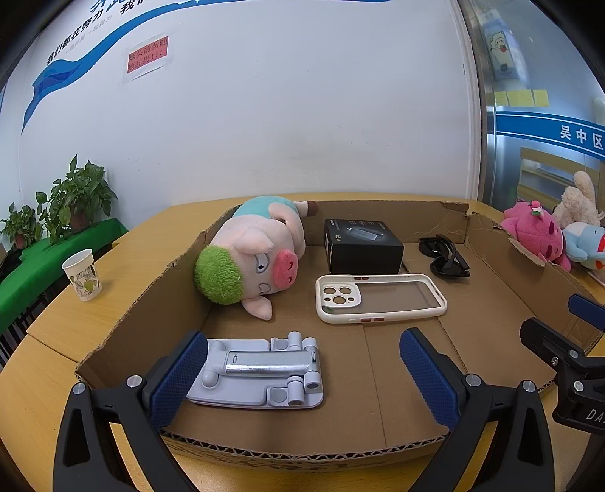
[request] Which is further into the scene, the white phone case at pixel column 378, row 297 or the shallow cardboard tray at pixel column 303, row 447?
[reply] The white phone case
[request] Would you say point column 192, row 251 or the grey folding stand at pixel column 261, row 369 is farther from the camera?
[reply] Point column 192, row 251
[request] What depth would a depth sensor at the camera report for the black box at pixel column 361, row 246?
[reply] Around 286 mm
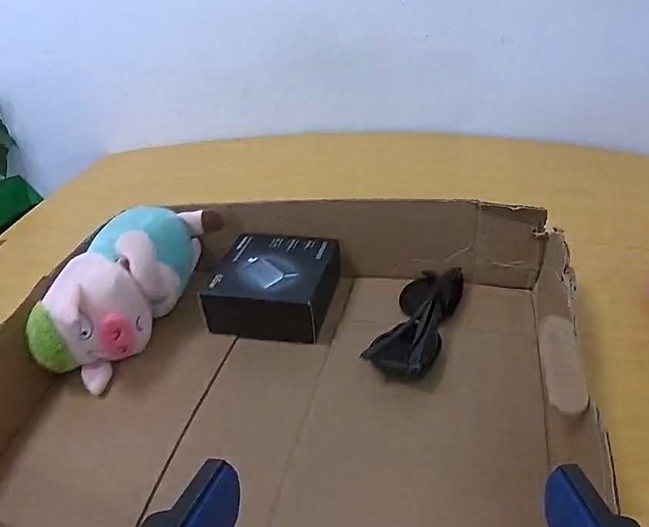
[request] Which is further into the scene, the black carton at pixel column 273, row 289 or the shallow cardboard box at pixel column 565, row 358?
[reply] The black carton
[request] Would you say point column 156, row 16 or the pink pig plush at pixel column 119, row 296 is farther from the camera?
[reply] Point column 156, row 16
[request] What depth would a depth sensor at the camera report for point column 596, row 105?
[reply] Around 744 mm
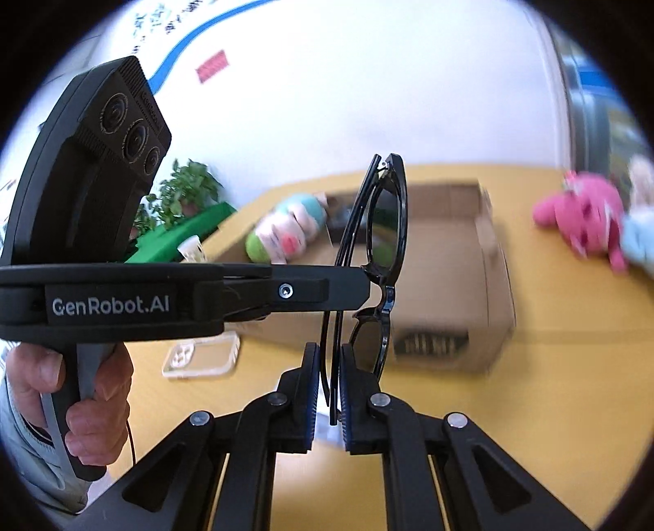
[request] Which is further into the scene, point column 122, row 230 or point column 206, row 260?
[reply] Point column 206, row 260
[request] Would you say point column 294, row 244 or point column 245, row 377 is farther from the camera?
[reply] Point column 294, row 244
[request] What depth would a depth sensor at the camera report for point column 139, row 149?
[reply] Around 91 mm
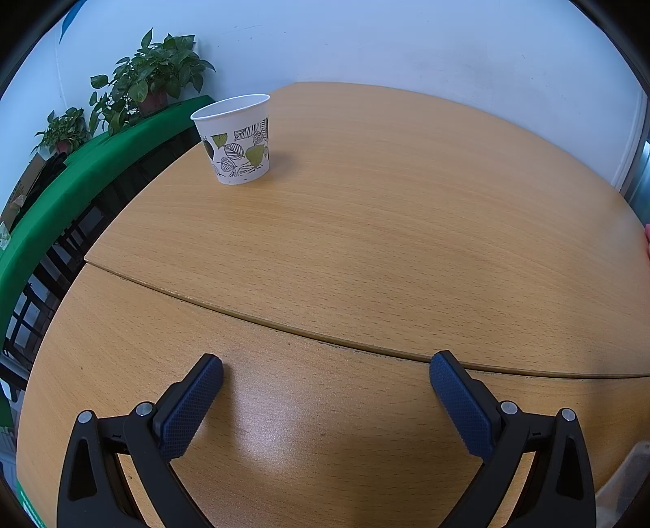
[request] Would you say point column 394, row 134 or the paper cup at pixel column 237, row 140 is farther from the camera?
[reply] Point column 394, row 134
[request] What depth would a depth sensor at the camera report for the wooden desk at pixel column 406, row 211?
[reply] Around 175 mm
